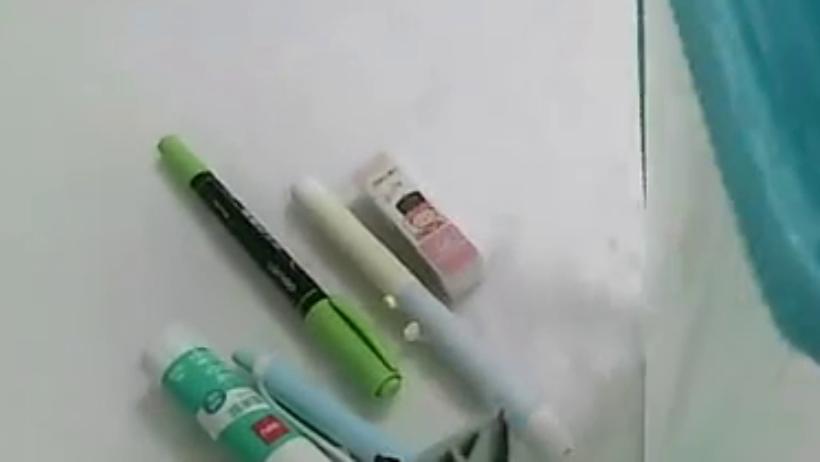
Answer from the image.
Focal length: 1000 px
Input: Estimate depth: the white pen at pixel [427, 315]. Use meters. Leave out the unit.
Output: 0.304
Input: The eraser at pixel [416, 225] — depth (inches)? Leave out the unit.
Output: 12.3
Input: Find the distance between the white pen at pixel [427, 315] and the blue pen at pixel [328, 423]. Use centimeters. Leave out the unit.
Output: 4.3
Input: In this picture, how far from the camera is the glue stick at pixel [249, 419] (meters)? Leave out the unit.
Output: 0.281
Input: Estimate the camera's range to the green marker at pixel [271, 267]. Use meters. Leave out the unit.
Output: 0.312
